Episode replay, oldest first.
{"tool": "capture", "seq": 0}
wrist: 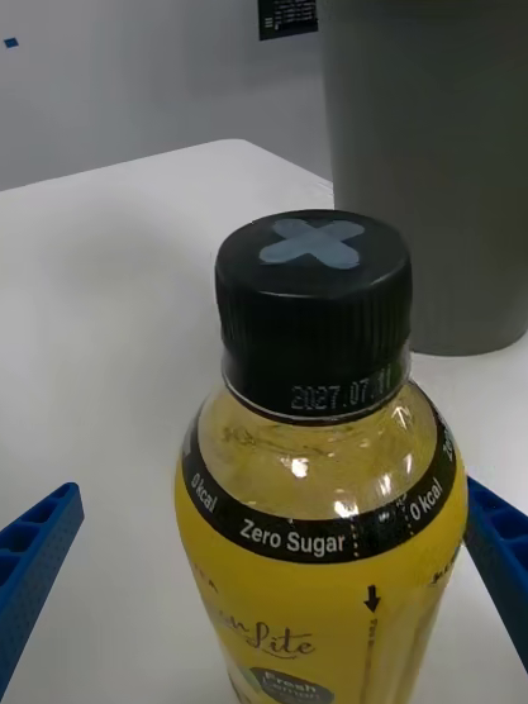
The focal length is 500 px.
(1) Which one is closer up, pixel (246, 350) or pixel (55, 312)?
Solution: pixel (246, 350)
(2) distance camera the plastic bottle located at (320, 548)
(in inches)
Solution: 3.2
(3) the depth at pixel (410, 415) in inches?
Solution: 3.6
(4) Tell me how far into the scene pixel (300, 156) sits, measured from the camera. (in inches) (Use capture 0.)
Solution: 75.0
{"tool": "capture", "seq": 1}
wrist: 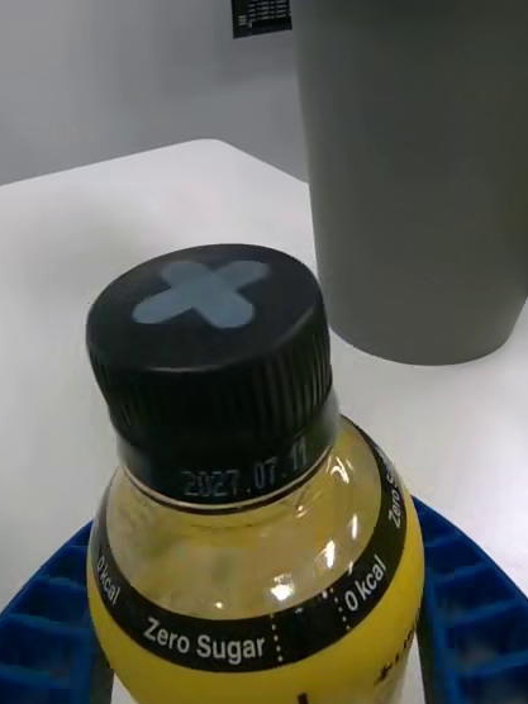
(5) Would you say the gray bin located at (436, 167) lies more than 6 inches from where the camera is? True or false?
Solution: True
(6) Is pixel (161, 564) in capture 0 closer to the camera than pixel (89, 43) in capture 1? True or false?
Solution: True
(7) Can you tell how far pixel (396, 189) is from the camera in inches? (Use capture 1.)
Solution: 10.9
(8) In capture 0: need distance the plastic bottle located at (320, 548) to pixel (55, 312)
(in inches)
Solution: 16.8
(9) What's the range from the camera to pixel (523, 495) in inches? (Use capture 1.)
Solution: 10.7
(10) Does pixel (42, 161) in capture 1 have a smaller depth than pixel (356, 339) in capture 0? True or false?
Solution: False
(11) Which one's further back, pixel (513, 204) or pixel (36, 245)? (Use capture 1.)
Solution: pixel (36, 245)
